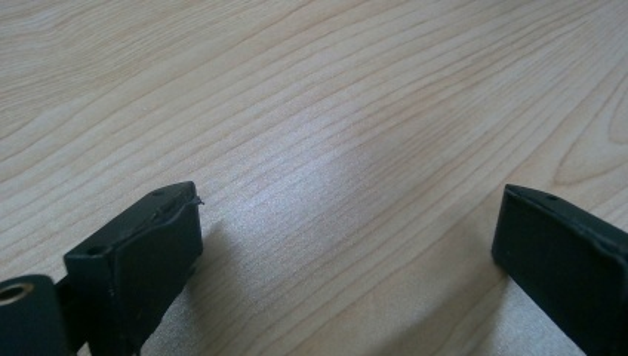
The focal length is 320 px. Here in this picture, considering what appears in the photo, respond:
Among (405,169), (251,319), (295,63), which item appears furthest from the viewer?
(295,63)

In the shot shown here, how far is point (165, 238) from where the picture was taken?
0.071 meters

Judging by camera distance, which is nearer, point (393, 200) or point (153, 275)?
point (153, 275)

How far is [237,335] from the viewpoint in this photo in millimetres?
90

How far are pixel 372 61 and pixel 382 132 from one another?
0.117 ft

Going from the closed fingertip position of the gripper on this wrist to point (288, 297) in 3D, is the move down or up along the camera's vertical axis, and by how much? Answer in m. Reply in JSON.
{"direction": "down", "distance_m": 0.027}

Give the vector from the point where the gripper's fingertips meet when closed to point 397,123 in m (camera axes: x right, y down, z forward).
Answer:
(0.022, -0.028, 0.008)

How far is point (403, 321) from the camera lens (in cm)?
9.1

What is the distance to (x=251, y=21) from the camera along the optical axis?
0.476ft

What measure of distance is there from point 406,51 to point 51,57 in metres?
0.151

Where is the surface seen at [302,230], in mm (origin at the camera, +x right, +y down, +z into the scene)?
(-4, 17, 103)

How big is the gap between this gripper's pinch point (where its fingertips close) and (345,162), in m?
0.013

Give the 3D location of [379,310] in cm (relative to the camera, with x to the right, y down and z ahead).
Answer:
(1.9, 3.8, 9.3)

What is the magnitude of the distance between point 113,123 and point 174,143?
2.6 cm

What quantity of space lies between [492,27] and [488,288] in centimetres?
11.6

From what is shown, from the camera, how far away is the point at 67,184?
0.361 feet

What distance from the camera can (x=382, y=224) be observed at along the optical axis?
0.104m

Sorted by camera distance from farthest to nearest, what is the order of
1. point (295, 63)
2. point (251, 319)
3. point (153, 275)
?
point (295, 63) → point (251, 319) → point (153, 275)

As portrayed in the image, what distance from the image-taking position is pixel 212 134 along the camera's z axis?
11.9cm

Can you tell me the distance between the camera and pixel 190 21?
0.145m

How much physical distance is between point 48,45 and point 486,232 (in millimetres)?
190

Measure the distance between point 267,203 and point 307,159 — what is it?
0.021 metres

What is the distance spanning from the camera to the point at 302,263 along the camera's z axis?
0.099 meters

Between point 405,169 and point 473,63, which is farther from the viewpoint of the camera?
point 473,63

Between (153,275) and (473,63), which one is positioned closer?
(153,275)

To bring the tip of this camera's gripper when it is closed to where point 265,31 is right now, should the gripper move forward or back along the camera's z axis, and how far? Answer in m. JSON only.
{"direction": "forward", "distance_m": 0.029}

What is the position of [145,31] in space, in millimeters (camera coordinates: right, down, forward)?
(-75, -65, 142)
